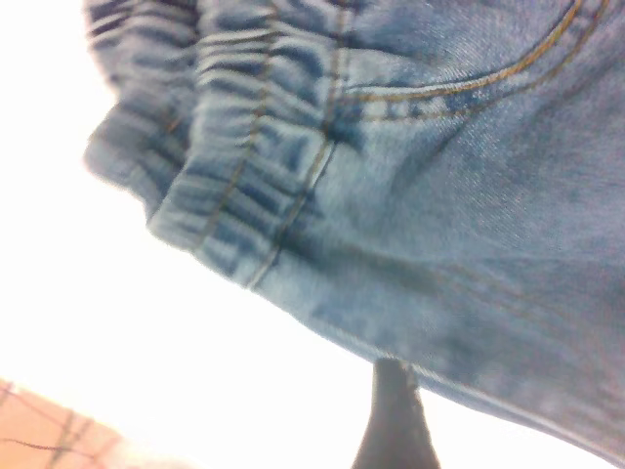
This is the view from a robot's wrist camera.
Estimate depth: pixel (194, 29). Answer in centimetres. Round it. Around 23cm.
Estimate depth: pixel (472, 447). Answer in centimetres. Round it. Around 28cm.
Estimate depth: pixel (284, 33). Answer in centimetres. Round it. Around 22cm.
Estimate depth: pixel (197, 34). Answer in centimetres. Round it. Around 23cm.
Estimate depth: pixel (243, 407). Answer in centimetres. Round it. Around 29cm.
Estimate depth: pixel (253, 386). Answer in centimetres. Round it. Around 29cm.
